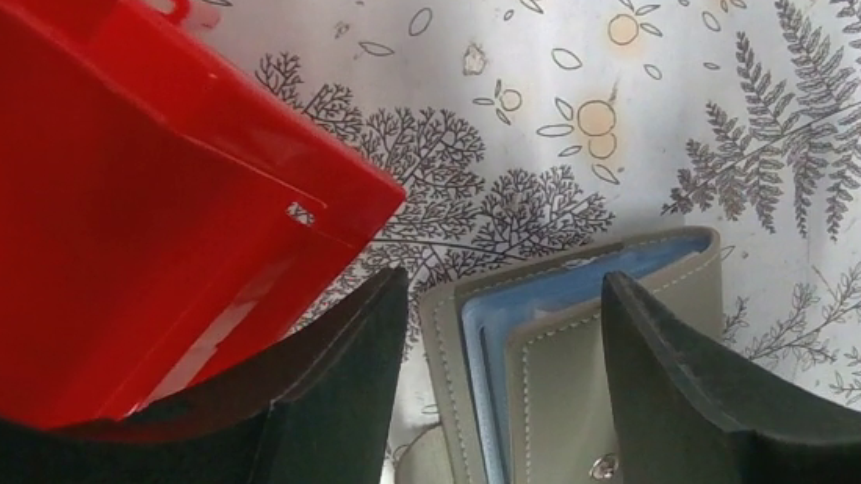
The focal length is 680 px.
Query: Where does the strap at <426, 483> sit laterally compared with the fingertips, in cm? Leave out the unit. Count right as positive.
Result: -2.3
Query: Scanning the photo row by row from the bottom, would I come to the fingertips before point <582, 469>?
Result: no
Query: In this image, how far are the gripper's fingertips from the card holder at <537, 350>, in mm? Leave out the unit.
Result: 18
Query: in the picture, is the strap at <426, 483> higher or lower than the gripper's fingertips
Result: lower
